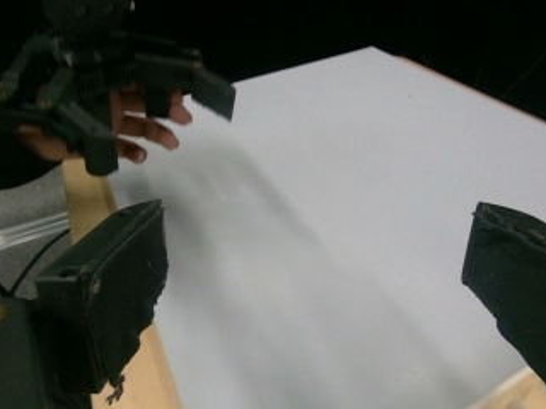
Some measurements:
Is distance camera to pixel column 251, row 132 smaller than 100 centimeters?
yes

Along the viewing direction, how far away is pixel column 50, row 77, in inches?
approx. 9.4 inches

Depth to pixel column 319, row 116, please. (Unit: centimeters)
approx. 49.9 centimeters

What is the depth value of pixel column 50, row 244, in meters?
approx. 1.250 meters

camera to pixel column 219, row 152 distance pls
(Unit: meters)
approx. 0.447 meters

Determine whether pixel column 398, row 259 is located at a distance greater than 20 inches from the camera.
no

